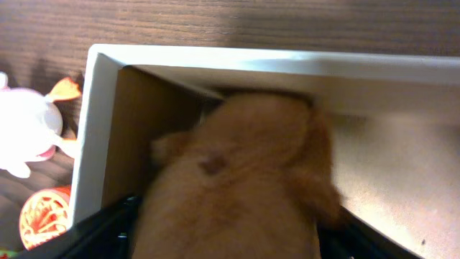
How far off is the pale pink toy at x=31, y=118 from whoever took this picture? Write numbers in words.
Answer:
Seventeen centimetres
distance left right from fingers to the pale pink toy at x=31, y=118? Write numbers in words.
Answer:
Left: fourteen centimetres
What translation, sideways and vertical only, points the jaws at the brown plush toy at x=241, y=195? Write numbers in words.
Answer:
Right: zero centimetres / up: two centimetres
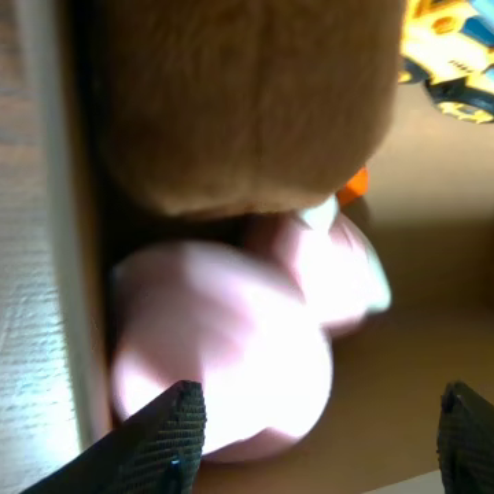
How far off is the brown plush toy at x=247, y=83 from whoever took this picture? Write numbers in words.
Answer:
Nine centimetres
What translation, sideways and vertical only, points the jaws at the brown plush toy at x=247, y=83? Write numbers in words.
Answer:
Left: one centimetre / up: six centimetres
